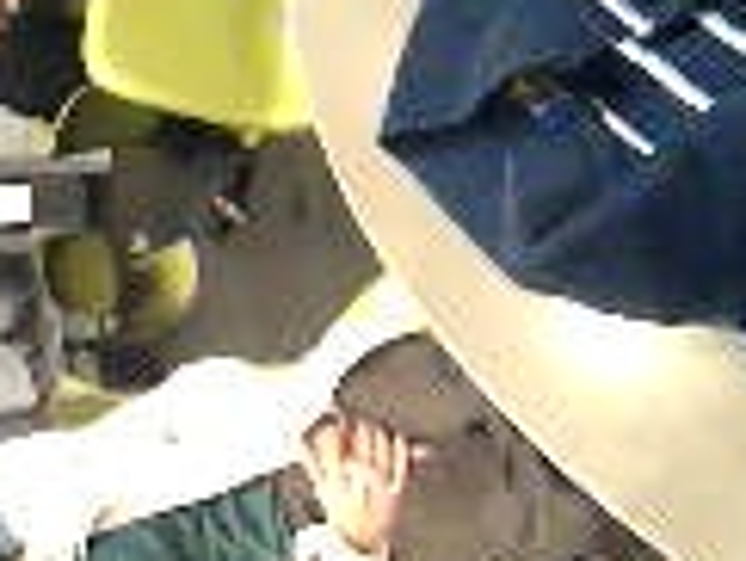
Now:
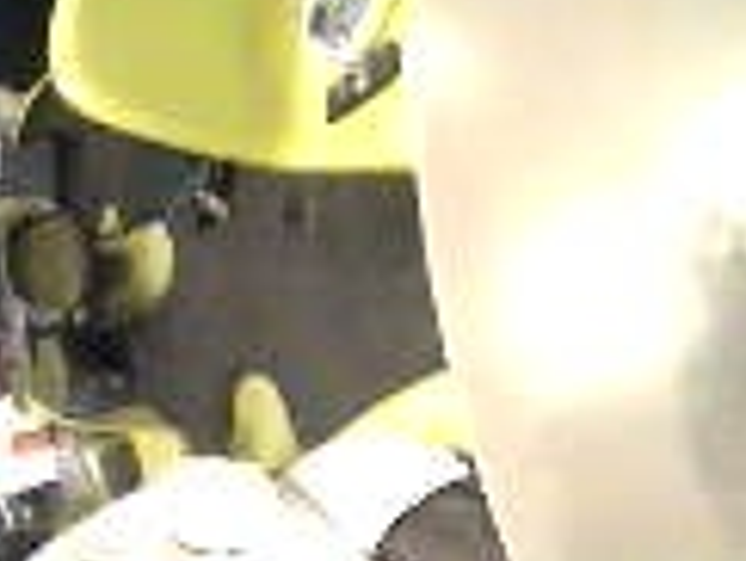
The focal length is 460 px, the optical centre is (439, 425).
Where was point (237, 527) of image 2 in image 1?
[222, 404]
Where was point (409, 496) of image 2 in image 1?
[365, 347]
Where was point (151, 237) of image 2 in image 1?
[178, 250]
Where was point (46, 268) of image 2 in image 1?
[80, 275]
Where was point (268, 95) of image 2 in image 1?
[261, 76]
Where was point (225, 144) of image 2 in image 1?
[225, 110]
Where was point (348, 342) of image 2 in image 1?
hidden
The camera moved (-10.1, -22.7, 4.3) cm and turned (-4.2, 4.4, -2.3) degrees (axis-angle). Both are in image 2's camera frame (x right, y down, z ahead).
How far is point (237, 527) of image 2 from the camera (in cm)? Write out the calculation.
In image 1: (222, 404)
Lens distortion: too large to triangulate
Estimated depth ≈ 57.5 cm
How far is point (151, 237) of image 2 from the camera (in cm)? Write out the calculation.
In image 1: (178, 250)
Lens distortion: too large to triangulate
Estimated depth ≈ 212.1 cm
